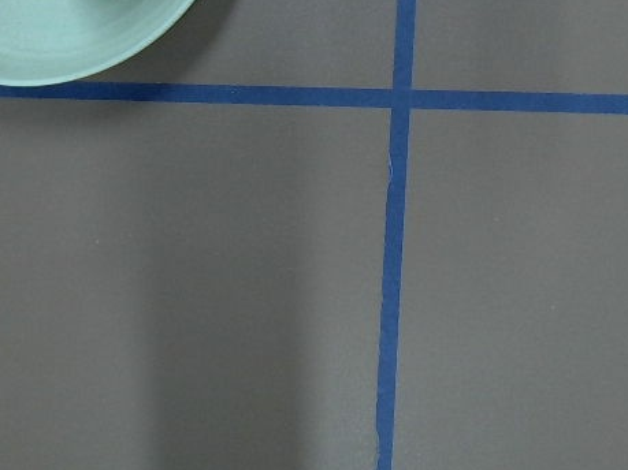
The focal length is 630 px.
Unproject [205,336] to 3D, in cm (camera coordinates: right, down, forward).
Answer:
(-6.1, 5.8, 35.9)

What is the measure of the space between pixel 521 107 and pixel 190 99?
0.590ft

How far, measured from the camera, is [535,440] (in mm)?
346

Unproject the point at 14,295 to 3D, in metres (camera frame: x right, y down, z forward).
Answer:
(-0.174, 0.035, 0.368)

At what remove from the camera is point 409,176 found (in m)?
0.34

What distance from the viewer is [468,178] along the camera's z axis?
340 mm

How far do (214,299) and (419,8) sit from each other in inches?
7.69

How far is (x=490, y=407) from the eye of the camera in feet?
1.14

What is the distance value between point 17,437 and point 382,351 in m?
0.22

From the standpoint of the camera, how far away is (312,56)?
344mm

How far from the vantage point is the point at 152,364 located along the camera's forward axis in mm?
363

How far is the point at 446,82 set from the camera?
338 mm

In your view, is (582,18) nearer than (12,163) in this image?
Yes

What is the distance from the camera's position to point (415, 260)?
346 mm

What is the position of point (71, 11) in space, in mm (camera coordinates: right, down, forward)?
(-133, -123, 348)

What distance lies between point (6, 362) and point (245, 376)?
0.466 feet

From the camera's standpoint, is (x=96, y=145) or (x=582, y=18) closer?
(x=582, y=18)

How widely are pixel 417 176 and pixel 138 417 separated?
21.0cm

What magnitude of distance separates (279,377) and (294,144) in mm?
131

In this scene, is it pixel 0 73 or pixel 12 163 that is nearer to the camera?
pixel 0 73

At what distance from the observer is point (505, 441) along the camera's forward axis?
0.35m
